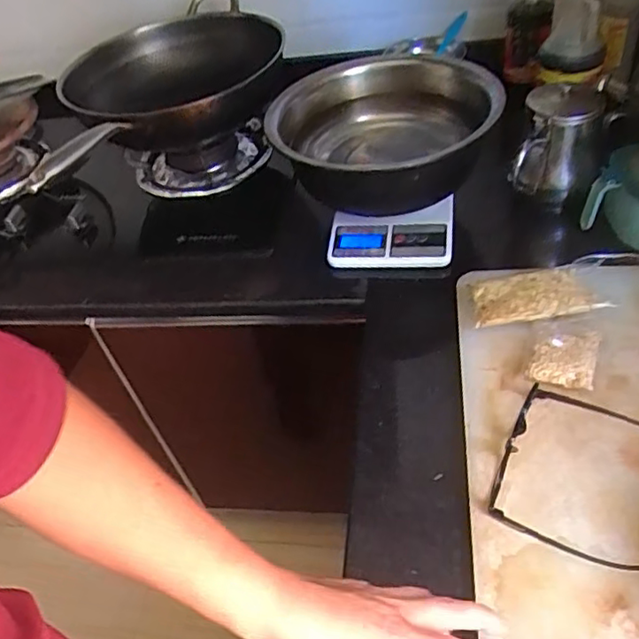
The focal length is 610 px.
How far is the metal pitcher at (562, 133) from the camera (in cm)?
73.9
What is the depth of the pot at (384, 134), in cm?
79.0
